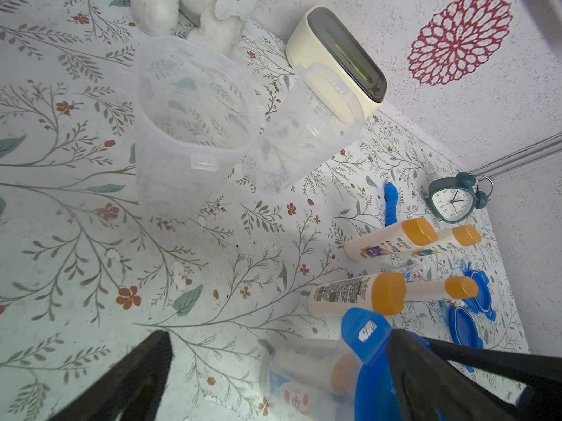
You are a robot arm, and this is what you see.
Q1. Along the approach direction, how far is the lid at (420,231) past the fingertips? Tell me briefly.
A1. About 0.175 meters along the axis.

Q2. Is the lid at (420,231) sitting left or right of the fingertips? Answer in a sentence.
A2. For the lid at (420,231), it's right.

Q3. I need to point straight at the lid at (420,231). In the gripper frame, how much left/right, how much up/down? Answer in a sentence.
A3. It's 0.160 meters right and 0.061 meters down.

